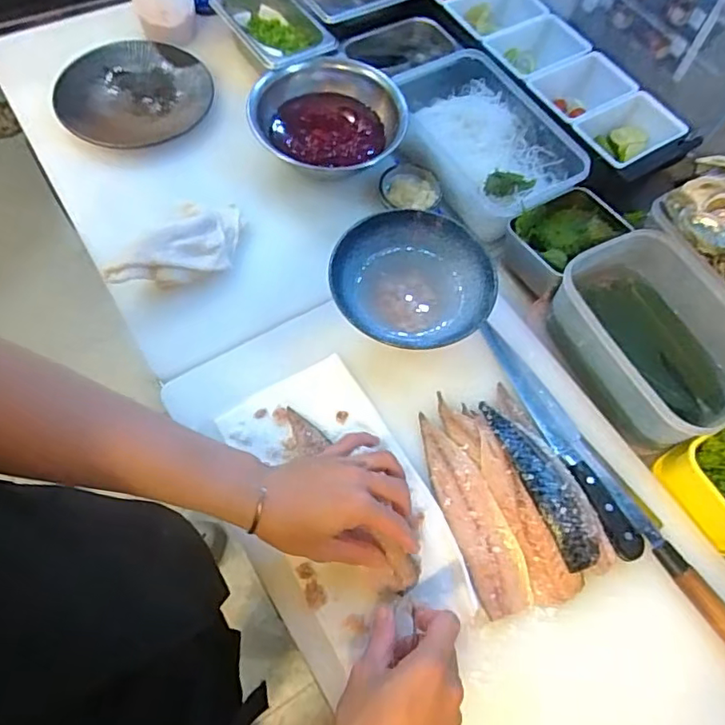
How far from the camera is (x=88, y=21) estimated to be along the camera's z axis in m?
0.813

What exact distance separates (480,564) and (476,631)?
5.8 cm

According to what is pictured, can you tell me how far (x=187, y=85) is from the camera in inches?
30.15

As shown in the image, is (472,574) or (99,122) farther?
(99,122)

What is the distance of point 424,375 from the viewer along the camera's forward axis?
61.1 centimetres

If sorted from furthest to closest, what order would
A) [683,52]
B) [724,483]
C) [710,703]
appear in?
[683,52]
[724,483]
[710,703]

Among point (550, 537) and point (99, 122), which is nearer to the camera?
point (550, 537)

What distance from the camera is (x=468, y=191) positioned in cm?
68.8

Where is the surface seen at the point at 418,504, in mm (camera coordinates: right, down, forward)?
(55, 140, 538)

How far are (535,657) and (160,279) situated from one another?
53.7cm

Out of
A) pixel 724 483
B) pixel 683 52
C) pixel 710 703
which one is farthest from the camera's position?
pixel 683 52

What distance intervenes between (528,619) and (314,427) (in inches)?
10.83

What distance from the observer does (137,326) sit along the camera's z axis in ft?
2.005

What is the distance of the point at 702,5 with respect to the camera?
0.678 metres

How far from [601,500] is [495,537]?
120 mm

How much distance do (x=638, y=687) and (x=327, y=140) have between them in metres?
0.690

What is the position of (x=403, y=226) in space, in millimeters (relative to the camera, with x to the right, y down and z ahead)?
(47, -155, 637)

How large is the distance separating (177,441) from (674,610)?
1.560 ft

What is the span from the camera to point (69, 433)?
0.382 meters

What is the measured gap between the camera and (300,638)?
0.493 m

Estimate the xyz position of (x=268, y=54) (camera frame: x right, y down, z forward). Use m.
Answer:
(-0.122, -0.401, 0.735)

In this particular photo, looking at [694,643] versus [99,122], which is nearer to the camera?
[694,643]

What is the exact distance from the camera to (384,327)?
1.939 feet
